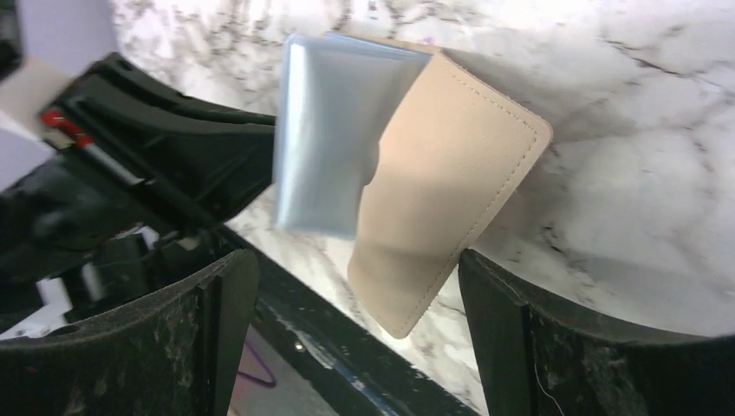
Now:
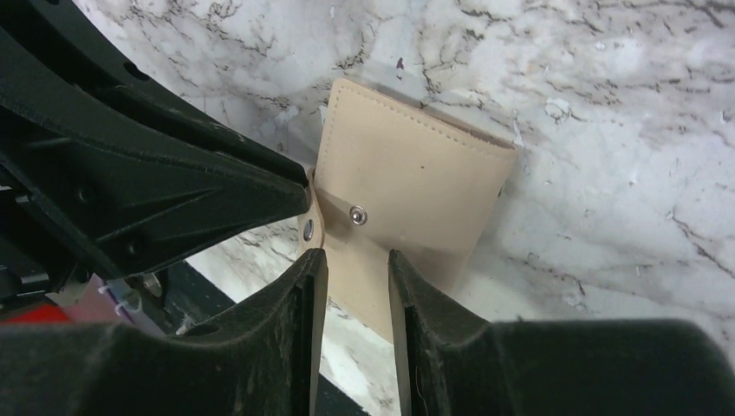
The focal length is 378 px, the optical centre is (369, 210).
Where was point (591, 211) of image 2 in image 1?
[538, 66]
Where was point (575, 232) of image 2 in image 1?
[531, 93]
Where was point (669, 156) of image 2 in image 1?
out of view
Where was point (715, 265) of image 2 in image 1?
[660, 72]
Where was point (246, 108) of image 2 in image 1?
hidden
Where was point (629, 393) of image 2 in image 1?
on the gripper
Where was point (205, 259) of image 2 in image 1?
[277, 246]
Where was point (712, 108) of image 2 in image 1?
out of view
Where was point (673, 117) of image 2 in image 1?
out of view
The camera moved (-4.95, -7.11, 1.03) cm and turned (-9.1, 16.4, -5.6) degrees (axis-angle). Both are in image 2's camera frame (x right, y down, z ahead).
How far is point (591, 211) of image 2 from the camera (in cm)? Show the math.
Same point in image 1: (538, 66)
Lens distortion: small
With the camera's turn undone = (538, 66) rotated by (9.1, -16.4, 5.6) degrees = (443, 21)
Shift in y = 21 − 211 = -190 px
Pixels from centre = 21 − 210 = -189 px
Depth = (focal length × move down − pixels from centre × move ahead) / shift = (378 × (-7.11) − (-189) × 1.03) / (-190) = (-2687.58 − (-194.67)) / (-190) = -2492.91 / (-190) = 13.1 cm
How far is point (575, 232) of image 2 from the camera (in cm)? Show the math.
Same point in image 1: (531, 93)
Lens distortion: small
With the camera's turn undone = (531, 93) rotated by (9.1, -16.4, 5.6) degrees = (433, 47)
Shift in y = 47 − 232 = -185 px
Pixels from centre = 47 − 210 = -163 px
Depth = (focal length × move down − pixels from centre × move ahead) / shift = (378 × (-7.11) − (-163) × 1.03) / (-185) = (-2687.58 − (-167.89)) / (-185) = -2519.69 / (-185) = 13.6 cm
